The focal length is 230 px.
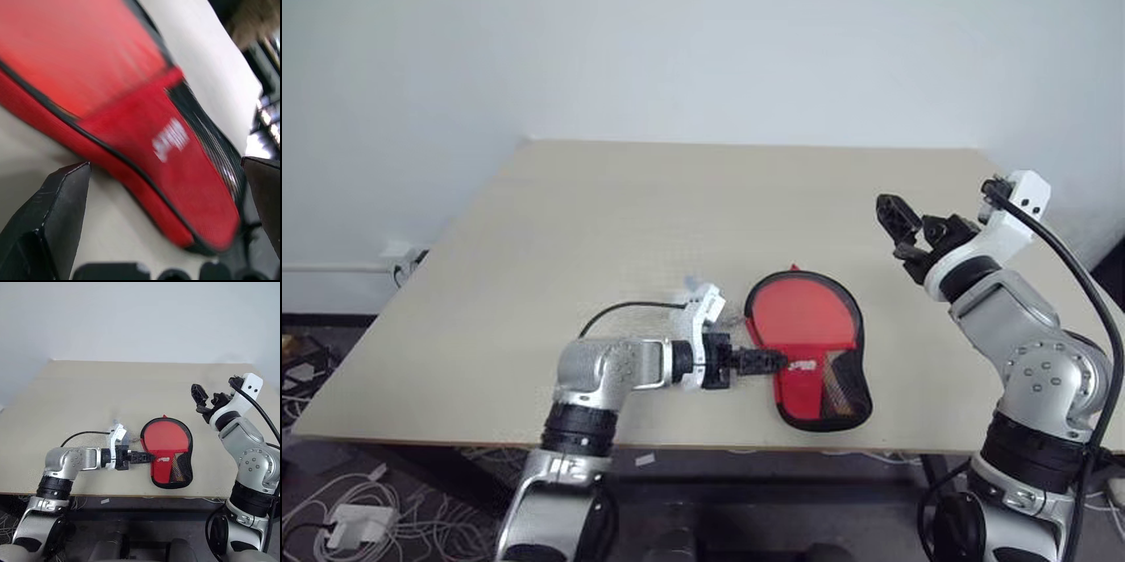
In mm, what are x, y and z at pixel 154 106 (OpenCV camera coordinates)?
(10, -23, 161)

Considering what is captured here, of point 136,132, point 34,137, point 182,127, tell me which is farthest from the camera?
point 182,127

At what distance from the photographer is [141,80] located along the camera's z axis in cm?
17.0

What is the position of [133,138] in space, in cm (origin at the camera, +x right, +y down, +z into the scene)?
(-0.4, 0.0, 13.2)

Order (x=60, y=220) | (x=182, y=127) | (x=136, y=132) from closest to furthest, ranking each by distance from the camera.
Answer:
1. (x=60, y=220)
2. (x=136, y=132)
3. (x=182, y=127)

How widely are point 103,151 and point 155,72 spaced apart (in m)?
0.102

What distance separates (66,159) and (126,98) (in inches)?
2.25

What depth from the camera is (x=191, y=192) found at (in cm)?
15.1

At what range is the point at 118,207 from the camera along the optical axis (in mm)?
121

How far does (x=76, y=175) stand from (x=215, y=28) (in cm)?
47.1

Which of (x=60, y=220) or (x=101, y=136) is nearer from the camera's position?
(x=60, y=220)

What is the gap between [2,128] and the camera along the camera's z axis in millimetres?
98

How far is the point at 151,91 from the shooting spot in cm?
16.9

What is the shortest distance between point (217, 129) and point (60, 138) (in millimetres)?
193

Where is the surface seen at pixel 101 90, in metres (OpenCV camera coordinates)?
(-0.022, -0.029, 0.136)

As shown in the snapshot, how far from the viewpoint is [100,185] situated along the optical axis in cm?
11.8

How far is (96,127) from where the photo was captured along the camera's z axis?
0.385ft

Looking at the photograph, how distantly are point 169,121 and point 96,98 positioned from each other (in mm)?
60

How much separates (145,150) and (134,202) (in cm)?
3.0

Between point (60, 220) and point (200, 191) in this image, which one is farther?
point (200, 191)

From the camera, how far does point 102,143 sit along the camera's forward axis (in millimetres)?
115

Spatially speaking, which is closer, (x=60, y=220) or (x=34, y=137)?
(x=60, y=220)

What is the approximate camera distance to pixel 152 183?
0.420 feet
